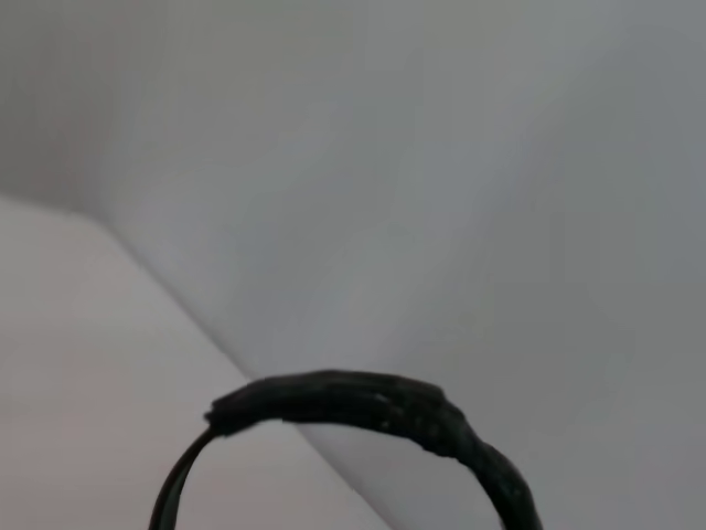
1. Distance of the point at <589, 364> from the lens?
435 millimeters
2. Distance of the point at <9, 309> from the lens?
502 millimeters
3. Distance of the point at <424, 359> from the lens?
504 millimeters
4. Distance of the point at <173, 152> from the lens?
685 millimeters
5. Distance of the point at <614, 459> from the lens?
422 millimeters
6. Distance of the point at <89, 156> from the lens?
765 millimeters
